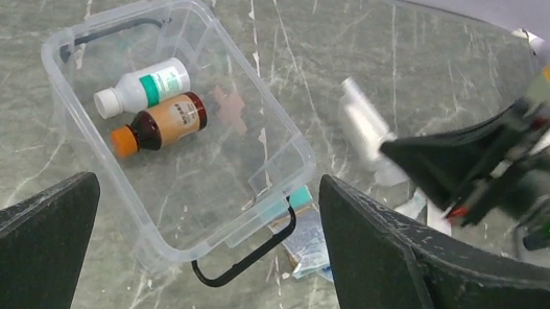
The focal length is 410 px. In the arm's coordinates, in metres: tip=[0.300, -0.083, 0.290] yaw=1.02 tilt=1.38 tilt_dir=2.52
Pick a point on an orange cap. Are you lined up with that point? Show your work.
Orange cap: at (123, 140)
Where the gripper would land if it went straight down: (126, 289)
Gap right in the picture ≈ -0.023 m
Gap up in the picture ≈ 0.134 m
Picture right, in the arm's axes = (cos(yaw), sin(yaw)) = (cos(1.02), sin(1.02)) = (0.523, 0.852)
Picture up, in the arm's axes = (-sin(yaw), cos(yaw)) = (-0.852, 0.523)
Move = gap right · picture right + gap up · picture up = -0.023 · (0.523, 0.852) + 0.134 · (-0.852, 0.523) = (-0.126, 0.050) m
Target = tip + move = (0.300, -0.083) + (-0.126, 0.050) = (0.174, -0.033) m
Distance to move = √((-0.126)² + 0.050²) = 0.136 m
Lined up (within 0.02 m)? 0.136 ≥ 0.02, so no
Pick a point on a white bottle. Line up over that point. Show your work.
White bottle: at (144, 88)
Where the gripper would land if it went straight down: (126, 289)
Gap right in the picture ≈ -0.011 m, after correcting for the viewing angle (in raw pixels, the point is right of the landing spot)
Gap up in the picture ≈ 0.193 m
Picture right, in the arm's axes = (cos(yaw), sin(yaw)) = (cos(1.02), sin(1.02)) = (0.523, 0.852)
Picture up, in the arm's axes = (-sin(yaw), cos(yaw)) = (-0.852, 0.523)
Move = gap right · picture right + gap up · picture up = -0.011 · (0.523, 0.852) + 0.193 · (-0.852, 0.523) = (-0.170, 0.092) m
Target = tip + move = (0.300, -0.083) + (-0.170, 0.092) = (0.130, 0.009) m
Distance to move = √((-0.170)² + 0.092²) = 0.193 m
Lined up to begin with (within 0.02 m)? 0.193 ≥ 0.02, so no
